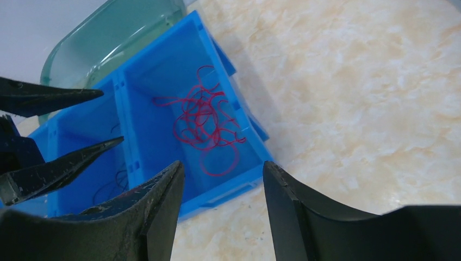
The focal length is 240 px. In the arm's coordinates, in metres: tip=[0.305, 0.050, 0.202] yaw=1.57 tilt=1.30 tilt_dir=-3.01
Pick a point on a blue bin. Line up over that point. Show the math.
Blue bin: at (156, 75)
Spot straight below the gripper: (289, 198)
Gap right in the picture ≈ -0.181 m
Gap up in the picture ≈ 0.195 m
Picture right, in the arm's axes = (cos(yaw), sin(yaw)) = (cos(1.57), sin(1.57)) = (0.001, 1.000)
Picture up, in the arm's axes = (-sin(yaw), cos(yaw)) = (-1.000, 0.001)
Move = gap right × picture right + gap up × picture up = -0.181 × (0.001, 1.000) + 0.195 × (-1.000, 0.001) = (-0.195, -0.181) m
Target = tip + move = (0.305, 0.050) + (-0.195, -0.181) = (0.110, -0.131) m
Distance to move = √((-0.195)² + (-0.181)²) = 0.266 m
Lined up before moving (within 0.02 m)? 0.266 ≥ 0.02, so no
